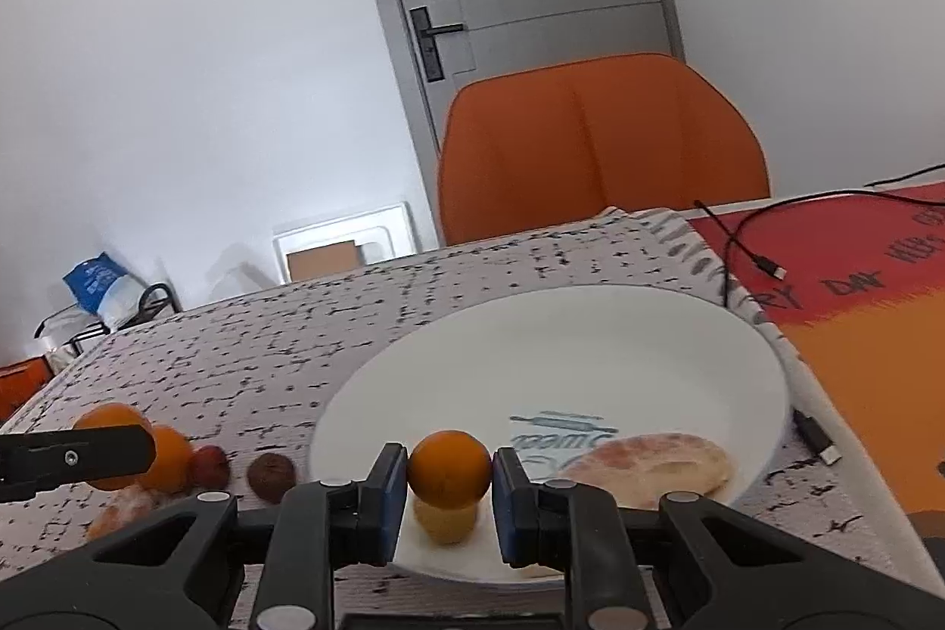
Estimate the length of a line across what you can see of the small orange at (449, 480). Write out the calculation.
Real size ≈ 1.9 cm
Endpoints: (449, 430), (449, 509)
Apparent size = 509 - 430 = 79 px
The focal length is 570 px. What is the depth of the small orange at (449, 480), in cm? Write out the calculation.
Distance = focal length · real size / apparent size = 570 · 1.9 / 79 = 13.7 cm
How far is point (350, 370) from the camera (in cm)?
37.2
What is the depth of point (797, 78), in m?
0.947
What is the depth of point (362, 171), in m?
1.741
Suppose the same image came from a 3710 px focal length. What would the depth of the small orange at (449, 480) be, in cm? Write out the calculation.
Distance = focal length · real size / apparent size = 3710 · 1.9 / 79 = 89.2 cm
